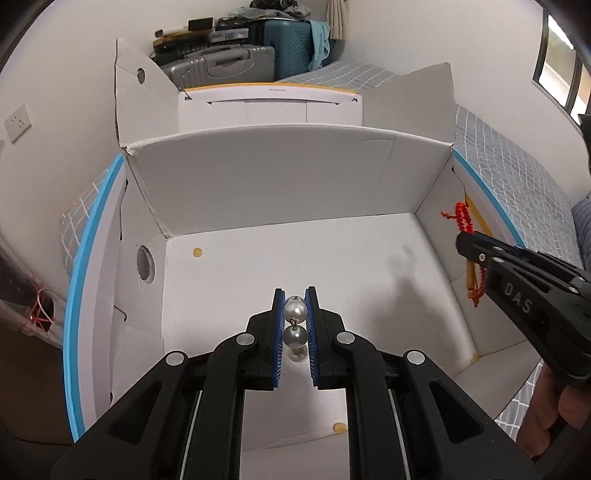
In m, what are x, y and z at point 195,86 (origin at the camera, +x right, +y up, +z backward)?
(-0.269, 0.430, -0.471)

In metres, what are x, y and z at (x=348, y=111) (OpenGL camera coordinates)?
(0.107, 0.256, -0.382)

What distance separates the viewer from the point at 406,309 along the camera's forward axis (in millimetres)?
211

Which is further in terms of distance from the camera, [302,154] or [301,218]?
[301,218]

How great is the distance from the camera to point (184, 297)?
19.6cm

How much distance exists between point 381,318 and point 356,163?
0.15 m

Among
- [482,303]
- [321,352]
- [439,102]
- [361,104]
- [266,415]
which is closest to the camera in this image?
[321,352]

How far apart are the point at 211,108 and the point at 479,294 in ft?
1.44

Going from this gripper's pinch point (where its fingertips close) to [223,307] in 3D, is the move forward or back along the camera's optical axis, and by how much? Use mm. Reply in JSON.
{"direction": "forward", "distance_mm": 65}

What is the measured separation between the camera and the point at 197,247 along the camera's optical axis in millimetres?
226

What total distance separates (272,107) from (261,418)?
43.4 cm

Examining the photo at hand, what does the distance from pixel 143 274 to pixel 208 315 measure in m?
0.07

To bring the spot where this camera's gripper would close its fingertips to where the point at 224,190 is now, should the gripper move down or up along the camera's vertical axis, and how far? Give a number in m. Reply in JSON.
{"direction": "up", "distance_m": 0.083}

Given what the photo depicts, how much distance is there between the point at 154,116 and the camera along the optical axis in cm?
19.6

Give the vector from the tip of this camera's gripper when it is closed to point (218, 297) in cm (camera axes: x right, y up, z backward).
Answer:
(-7.0, -1.6, -7.0)

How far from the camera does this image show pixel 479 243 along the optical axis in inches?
4.80

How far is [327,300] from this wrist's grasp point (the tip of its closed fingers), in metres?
0.09

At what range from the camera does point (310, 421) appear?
0.480 feet

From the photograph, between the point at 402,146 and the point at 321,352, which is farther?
the point at 402,146

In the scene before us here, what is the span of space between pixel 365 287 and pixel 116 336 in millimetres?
222

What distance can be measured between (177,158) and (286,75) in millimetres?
825

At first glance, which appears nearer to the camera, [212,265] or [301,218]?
[212,265]

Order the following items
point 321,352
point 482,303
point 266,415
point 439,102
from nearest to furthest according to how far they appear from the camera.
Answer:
1. point 321,352
2. point 266,415
3. point 482,303
4. point 439,102

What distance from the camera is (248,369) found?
0.07 metres

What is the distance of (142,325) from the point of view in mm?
141

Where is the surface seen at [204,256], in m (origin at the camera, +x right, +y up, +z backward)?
(-0.092, -0.014, -0.222)

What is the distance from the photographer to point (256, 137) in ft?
0.53
